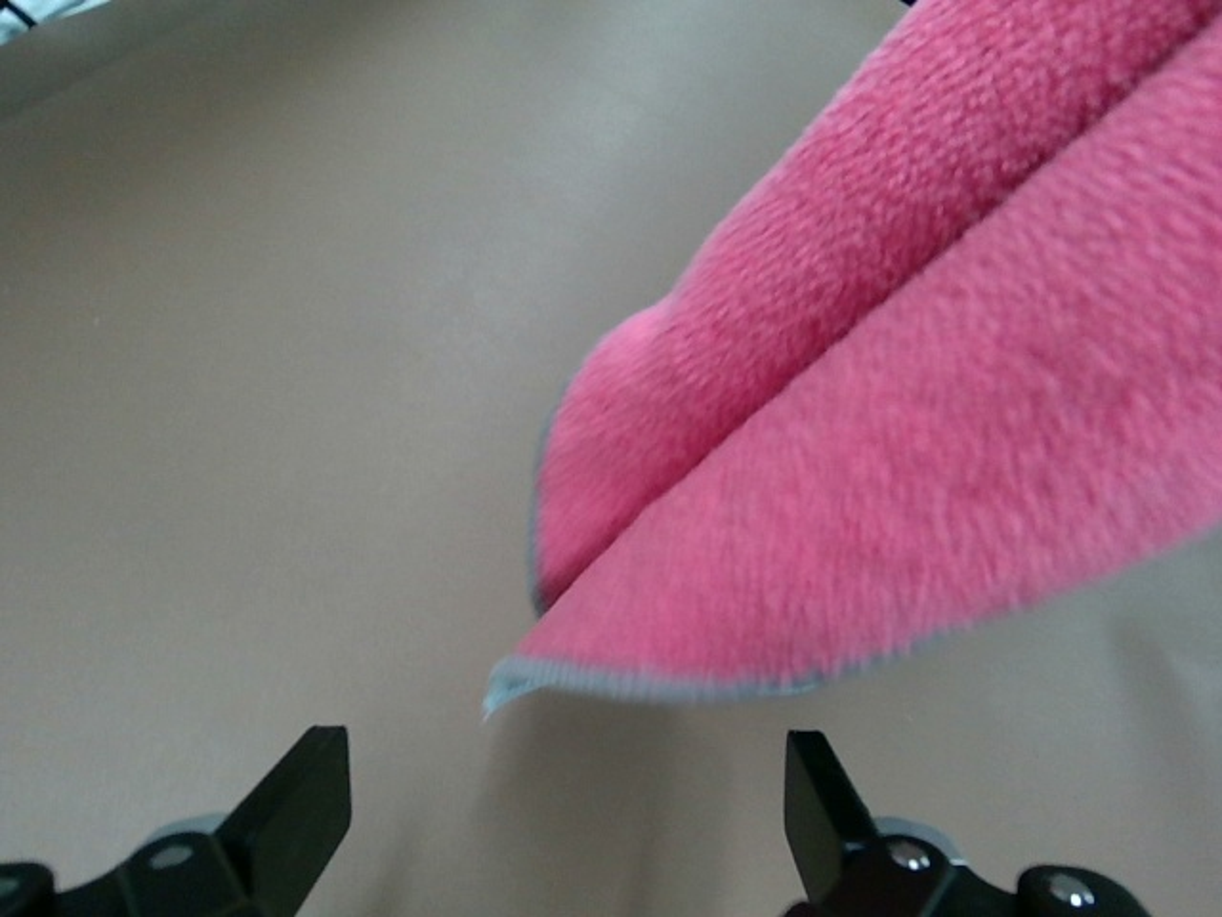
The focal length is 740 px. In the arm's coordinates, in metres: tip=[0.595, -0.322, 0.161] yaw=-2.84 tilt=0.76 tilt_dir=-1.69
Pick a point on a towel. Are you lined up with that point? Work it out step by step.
Towel: pixel (913, 405)
Going straight down, the gripper lands at: (443, 844)
Offset right in the image ≈ 0.032 m
Offset up in the image ≈ 0.037 m
Image right, in the arm's axes = (cos(yaw), sin(yaw)) = (cos(-2.84), sin(-2.84)) = (-0.955, -0.297)
Image up, in the arm's axes = (-sin(yaw), cos(yaw)) = (0.297, -0.955)
Move = offset right · image right + offset up · image up = 0.032 · (-0.955, -0.297) + 0.037 · (0.297, -0.955) = (-0.020, -0.045) m
New position = tip + move = (0.595, -0.322) + (-0.020, -0.045) = (0.575, -0.367) m
Length of the move = √((-0.020)² + (-0.045)²) = 0.049 m
Lined up (within 0.02 m)? 0.049 ≥ 0.02, so no
